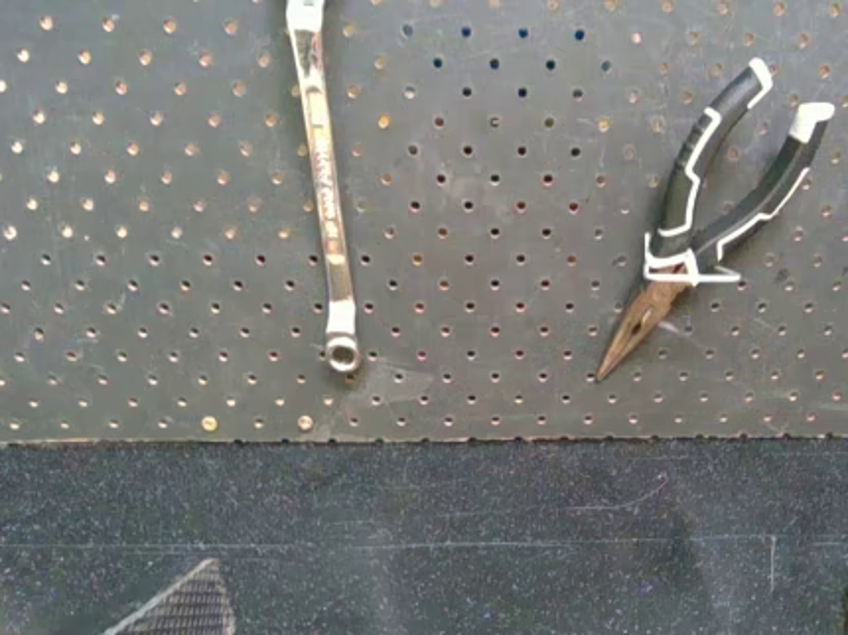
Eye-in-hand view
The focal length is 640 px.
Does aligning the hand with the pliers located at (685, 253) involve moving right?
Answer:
yep
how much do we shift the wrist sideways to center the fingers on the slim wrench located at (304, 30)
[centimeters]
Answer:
left by 10.6 centimeters
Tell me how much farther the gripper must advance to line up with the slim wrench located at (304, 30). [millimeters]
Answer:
about 224 millimeters
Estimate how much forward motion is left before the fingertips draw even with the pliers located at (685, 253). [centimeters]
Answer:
about 23.8 centimeters
